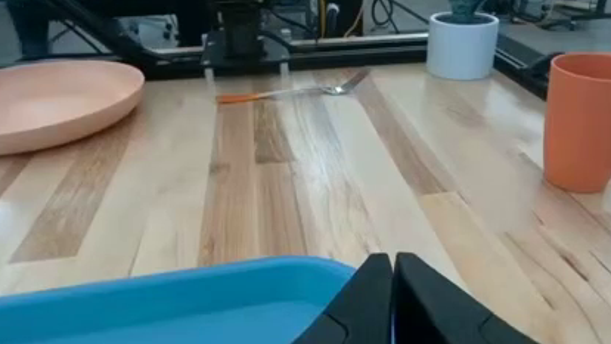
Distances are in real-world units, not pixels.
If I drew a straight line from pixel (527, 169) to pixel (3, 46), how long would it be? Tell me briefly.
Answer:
They're about 71.0 centimeters apart.
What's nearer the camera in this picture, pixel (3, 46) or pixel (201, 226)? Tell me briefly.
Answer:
Looks like pixel (201, 226).
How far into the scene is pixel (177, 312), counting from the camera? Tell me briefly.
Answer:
About 29.4 centimeters from the camera.
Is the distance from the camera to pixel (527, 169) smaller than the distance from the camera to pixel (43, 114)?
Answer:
Yes
